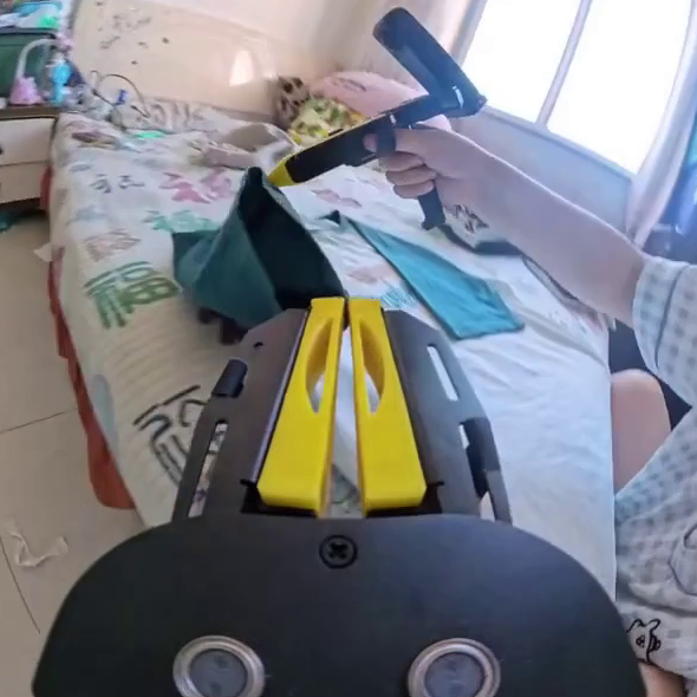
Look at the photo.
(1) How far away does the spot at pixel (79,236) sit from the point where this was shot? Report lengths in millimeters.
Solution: 367 mm
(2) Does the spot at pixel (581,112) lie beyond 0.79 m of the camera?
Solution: yes
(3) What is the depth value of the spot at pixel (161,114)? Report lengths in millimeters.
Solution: 1007 mm
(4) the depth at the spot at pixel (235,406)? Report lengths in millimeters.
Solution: 81 mm
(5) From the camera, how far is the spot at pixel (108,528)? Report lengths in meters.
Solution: 0.479 m
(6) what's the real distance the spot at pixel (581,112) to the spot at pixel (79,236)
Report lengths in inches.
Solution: 91.6 in
